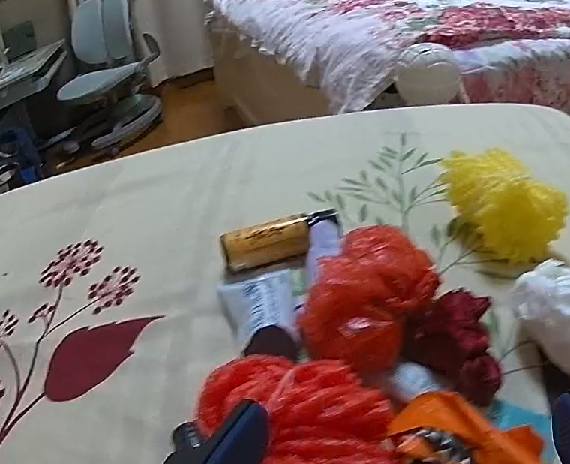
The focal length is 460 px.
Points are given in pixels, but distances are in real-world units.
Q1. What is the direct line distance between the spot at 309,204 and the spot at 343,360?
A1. roughly 164 mm

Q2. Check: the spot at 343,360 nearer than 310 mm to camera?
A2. yes

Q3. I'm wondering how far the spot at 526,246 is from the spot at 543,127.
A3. roughly 208 mm

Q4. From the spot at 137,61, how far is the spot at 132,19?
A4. roughly 247 mm

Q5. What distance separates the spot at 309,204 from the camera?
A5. roughly 322 mm

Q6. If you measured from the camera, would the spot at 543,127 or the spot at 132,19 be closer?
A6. the spot at 543,127

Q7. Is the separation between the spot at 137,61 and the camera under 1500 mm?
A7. no

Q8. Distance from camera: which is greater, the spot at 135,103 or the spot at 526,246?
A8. the spot at 135,103

